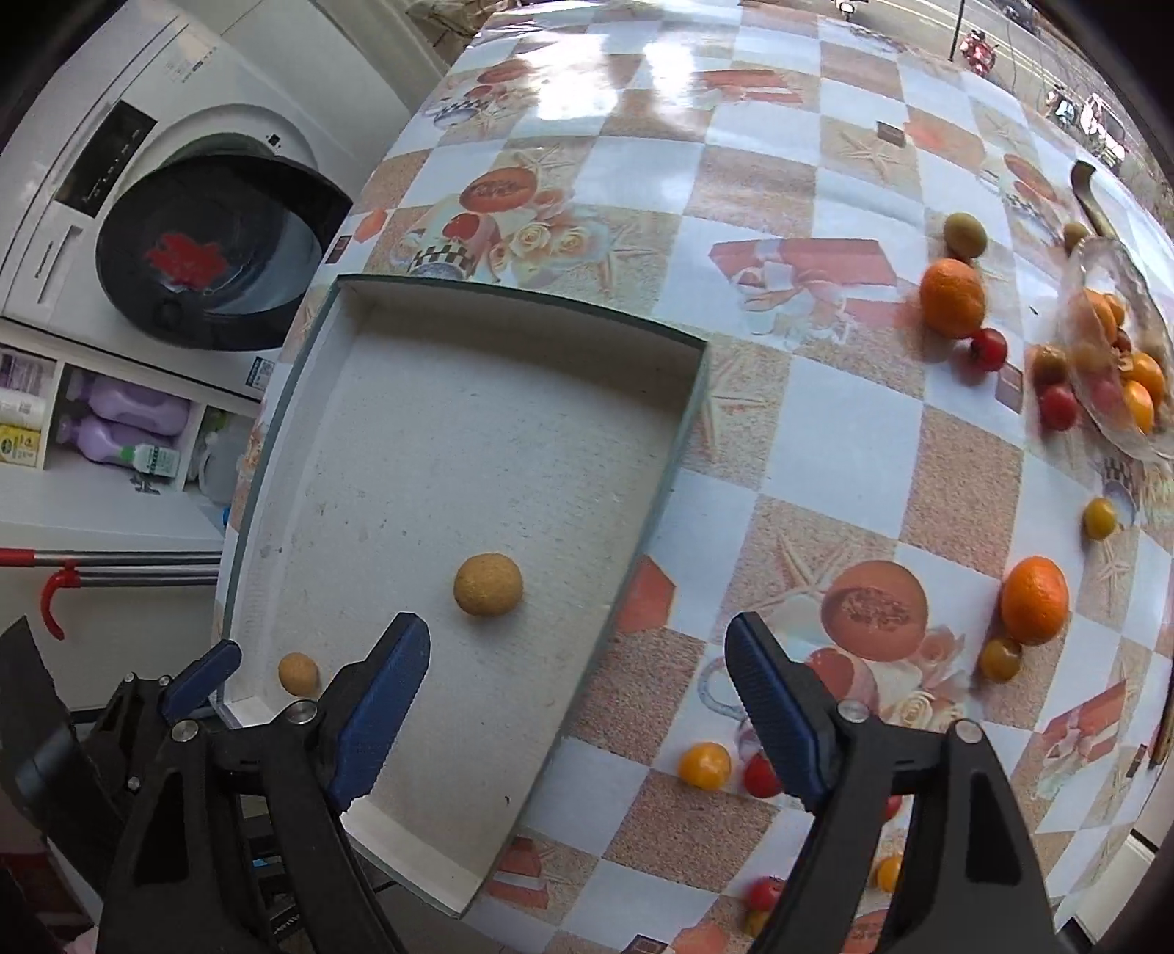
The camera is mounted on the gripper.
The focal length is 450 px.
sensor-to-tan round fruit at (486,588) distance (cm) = 17.3
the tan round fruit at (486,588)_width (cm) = 2.8
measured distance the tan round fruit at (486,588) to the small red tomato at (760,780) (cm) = 13.6
